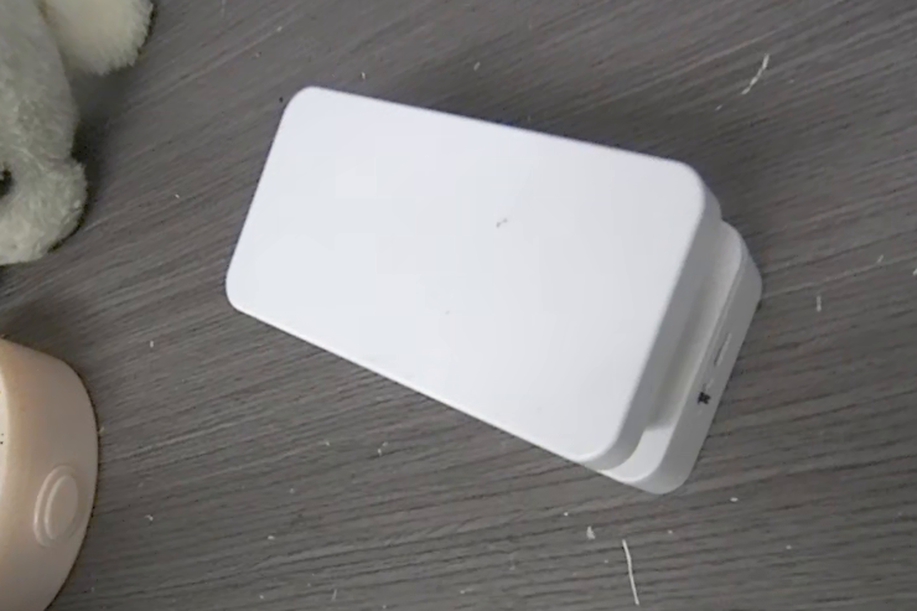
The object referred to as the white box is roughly one hundred forty-six millimetres long.
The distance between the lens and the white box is one hundred ninety-seven millimetres.
